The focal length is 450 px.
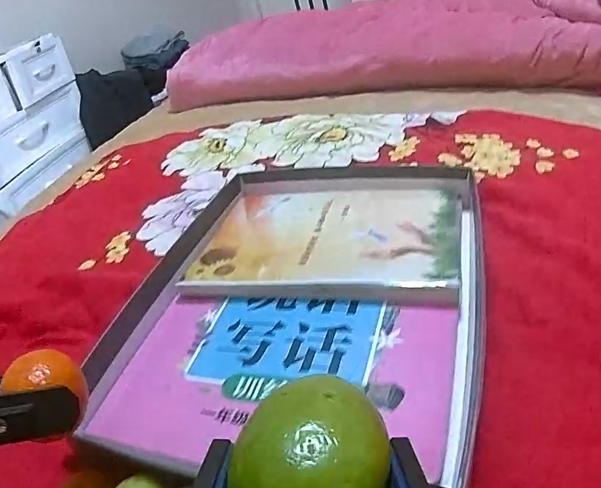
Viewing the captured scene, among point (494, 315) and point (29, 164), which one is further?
point (29, 164)

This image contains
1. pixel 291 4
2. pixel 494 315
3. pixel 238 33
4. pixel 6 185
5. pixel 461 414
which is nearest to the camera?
pixel 461 414

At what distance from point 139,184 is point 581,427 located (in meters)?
0.524

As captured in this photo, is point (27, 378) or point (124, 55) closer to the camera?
point (27, 378)

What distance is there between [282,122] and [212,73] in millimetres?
331

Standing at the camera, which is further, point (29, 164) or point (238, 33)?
point (29, 164)

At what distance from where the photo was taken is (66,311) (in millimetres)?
366

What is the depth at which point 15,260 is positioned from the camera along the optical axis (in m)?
0.460

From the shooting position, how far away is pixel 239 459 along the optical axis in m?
0.090

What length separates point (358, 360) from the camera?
250mm

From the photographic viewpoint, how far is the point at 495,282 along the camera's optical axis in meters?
0.278

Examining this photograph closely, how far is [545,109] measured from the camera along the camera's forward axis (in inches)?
21.66

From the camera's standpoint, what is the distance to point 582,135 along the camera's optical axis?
41.8 centimetres

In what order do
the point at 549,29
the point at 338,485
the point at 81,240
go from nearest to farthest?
1. the point at 338,485
2. the point at 81,240
3. the point at 549,29

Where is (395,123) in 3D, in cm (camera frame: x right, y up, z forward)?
(11.2, 14.8, 52.5)

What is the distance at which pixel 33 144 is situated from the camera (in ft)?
4.363

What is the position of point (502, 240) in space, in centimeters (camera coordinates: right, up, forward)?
(14.8, 0.7, 31.2)

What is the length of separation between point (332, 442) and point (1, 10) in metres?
2.170

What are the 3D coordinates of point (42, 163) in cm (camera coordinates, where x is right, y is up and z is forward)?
(-87.9, 31.6, 136.2)

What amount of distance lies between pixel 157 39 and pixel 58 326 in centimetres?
221.1

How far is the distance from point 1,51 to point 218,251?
1.461 metres

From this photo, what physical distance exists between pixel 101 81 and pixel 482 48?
4.750 ft

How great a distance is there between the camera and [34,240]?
48.8 cm
